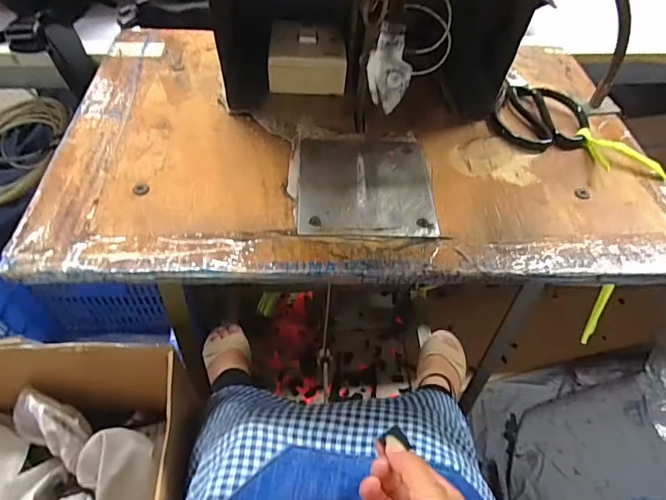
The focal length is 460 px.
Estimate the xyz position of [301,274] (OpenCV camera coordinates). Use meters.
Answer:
(-0.026, 0.020, 0.375)

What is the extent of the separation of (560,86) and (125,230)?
0.540 metres

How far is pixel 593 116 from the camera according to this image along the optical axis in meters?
0.539

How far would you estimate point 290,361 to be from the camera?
1.118 meters

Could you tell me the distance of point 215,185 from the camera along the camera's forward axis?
431mm

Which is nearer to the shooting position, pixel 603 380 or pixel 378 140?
pixel 378 140

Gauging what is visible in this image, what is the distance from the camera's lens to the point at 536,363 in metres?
1.181

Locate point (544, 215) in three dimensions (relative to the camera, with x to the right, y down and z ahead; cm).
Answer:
(20.0, -3.2, 43.0)

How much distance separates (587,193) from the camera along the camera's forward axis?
450 mm

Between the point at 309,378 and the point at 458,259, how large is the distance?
80.1 centimetres

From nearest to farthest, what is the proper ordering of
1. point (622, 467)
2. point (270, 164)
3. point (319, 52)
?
point (270, 164) → point (319, 52) → point (622, 467)

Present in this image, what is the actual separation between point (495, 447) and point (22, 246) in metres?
0.977

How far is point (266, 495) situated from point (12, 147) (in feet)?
4.063

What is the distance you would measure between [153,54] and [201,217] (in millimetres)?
291

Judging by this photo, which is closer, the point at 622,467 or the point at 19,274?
the point at 19,274

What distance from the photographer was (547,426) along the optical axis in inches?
41.15

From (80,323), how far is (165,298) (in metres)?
0.741

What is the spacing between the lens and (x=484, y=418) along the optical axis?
1028 mm

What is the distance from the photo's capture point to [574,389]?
110.4 cm

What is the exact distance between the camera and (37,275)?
0.359 meters

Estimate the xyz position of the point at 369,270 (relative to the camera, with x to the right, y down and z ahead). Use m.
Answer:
(0.030, 0.017, 0.379)

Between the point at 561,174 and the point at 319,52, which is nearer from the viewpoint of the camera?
the point at 561,174

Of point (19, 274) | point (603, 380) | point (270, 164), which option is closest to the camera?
point (19, 274)
